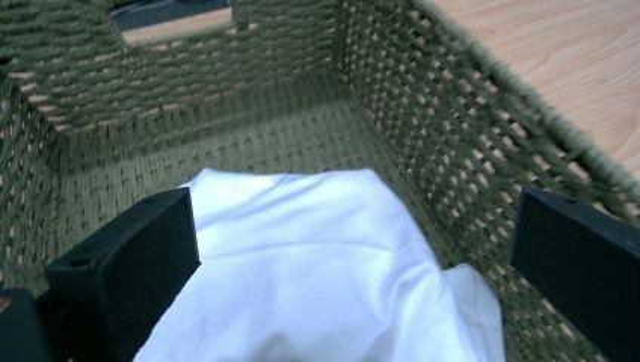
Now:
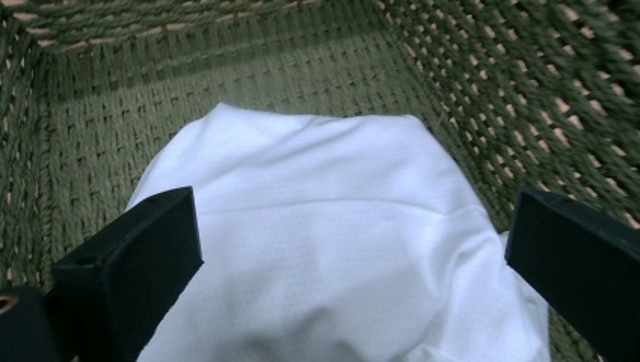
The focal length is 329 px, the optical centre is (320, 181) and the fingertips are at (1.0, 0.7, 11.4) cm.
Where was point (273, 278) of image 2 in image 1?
[239, 311]
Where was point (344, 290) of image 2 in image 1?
[299, 318]
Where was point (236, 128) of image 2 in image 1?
[217, 189]
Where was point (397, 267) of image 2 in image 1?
[346, 297]
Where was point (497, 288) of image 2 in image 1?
[436, 312]
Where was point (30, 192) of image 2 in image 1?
[39, 254]
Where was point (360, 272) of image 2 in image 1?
[313, 303]
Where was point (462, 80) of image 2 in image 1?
[410, 137]
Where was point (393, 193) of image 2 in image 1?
[346, 236]
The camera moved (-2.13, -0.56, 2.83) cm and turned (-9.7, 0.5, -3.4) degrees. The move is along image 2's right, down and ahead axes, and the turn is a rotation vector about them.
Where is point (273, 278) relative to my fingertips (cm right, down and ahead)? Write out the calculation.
Same point in image 1: (239, 311)
Lens distortion: small
With the camera's turn undone = (239, 311) rotated by (9.7, -0.5, 3.4) degrees = (234, 246)
Parallax in x = 234 - 273 = -39 px
Pixels from centre = 234 - 320 = -86 px
Depth = (focal length * move right - pixels from centre * move ahead) / parallax = (329 * (-2.13) - (-86) * 2.83) / (-39) = (-700.77 - (-243.38)) / (-39) = -457.39 / (-39) = 11.7 cm
Right of the camera = (x - centre x) * depth / focal length = (273 - 320) * 11.7 / 329 = -1.7 cm
Down from the camera = (y - centre y) * depth / focal length = (278 - 181) * 11.7 / 329 = 3.4 cm
Offset = (right, down, depth) - fingertips = (-1.7, 3.4, 11.7) - (1.0, 0.7, 11.4) = (-2.7, 2.7, 0.3) cm
Between the fingers? no
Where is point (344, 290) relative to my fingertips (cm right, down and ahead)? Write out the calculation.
Same point in image 1: (299, 318)
Lens distortion: small
With the camera's turn undone = (299, 318) rotated by (9.7, -0.5, 3.4) degrees = (291, 255)
Parallax in x = 291 - 344 = -53 px
Pixels from centre = 291 - 320 = -29 px
Depth = (focal length * move right - pixels from centre * move ahead) / parallax = (329 * (-2.13) - (-29) * 2.83) / (-53) = (-700.77 - (-82.07)) / (-53) = -618.7 / (-53) = 11.7 cm
Right of the camera = (x - centre x) * depth / focal length = (344 - 320) * 11.7 / 329 = 0.9 cm
Down from the camera = (y - centre y) * depth / focal length = (290 - 181) * 11.7 / 329 = 3.9 cm
Offset = (right, down, depth) - fingertips = (0.9, 3.9, 11.7) - (1.0, 0.7, 11.4) = (-0.1, 3.2, 0.3) cm
Between the fingers? no
